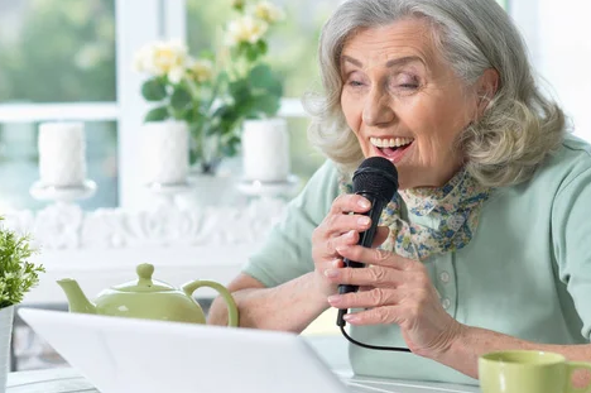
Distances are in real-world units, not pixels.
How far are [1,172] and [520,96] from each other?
2.31 meters

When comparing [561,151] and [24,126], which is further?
[24,126]

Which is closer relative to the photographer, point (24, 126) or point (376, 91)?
point (376, 91)

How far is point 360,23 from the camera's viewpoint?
1.91 metres

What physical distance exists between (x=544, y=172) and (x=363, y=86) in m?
0.33

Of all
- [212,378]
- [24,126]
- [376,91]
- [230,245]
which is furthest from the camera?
[24,126]

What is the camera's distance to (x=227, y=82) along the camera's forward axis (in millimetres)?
3271

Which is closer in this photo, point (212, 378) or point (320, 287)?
point (212, 378)

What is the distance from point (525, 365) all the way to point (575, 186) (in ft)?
2.26

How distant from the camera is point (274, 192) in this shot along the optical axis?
3099 mm

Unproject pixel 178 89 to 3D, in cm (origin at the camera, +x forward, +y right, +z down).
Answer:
(323, -32, -29)

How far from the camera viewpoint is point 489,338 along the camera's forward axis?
5.59ft

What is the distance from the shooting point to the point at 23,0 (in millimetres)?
3864

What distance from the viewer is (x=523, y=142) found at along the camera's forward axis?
1.93 meters

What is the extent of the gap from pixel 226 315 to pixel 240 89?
1.30 metres

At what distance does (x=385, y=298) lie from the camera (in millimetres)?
1622

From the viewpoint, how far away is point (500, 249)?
1.98 m

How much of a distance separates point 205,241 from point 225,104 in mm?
461

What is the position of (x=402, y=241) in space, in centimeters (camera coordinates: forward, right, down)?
(201, 18, 8)

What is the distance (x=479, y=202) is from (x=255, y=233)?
1.14 meters

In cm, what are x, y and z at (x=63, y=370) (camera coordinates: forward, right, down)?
(187, -36, 27)

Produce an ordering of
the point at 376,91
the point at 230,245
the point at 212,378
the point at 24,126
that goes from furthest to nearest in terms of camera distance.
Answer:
the point at 24,126 > the point at 230,245 > the point at 376,91 > the point at 212,378

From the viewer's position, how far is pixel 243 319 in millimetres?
2032
